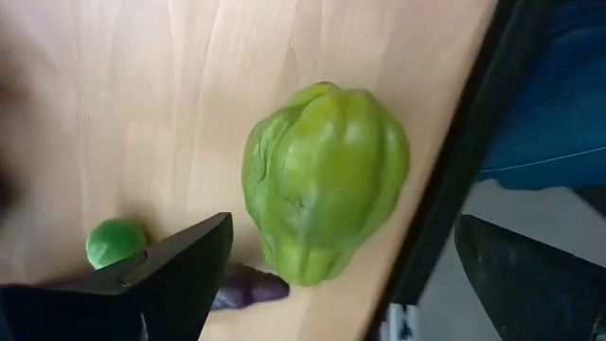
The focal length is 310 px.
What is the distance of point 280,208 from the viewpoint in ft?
0.432

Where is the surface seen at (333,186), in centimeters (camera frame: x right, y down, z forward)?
(1.1, 0.5, 12.3)

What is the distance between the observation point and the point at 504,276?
80 millimetres

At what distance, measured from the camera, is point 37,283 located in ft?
0.607

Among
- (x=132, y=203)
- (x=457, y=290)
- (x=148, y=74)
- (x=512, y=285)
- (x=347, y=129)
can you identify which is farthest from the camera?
(x=457, y=290)

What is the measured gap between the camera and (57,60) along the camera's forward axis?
0.144 m

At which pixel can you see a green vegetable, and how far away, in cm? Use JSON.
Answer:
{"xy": [325, 180], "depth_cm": 12.2}

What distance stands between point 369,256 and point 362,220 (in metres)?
0.077

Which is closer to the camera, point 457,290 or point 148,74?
point 148,74

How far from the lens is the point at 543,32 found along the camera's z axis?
0.155 metres

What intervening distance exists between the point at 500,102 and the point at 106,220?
0.231 meters

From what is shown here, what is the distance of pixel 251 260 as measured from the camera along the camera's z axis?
19.5 cm

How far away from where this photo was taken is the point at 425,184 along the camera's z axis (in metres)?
0.186

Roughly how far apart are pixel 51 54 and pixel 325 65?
0.427 feet

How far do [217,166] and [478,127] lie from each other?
0.149 metres

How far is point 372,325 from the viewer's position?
0.225 m

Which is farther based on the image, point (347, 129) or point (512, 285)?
point (347, 129)

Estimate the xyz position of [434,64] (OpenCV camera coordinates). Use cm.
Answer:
(6.8, -5.8, 16.1)
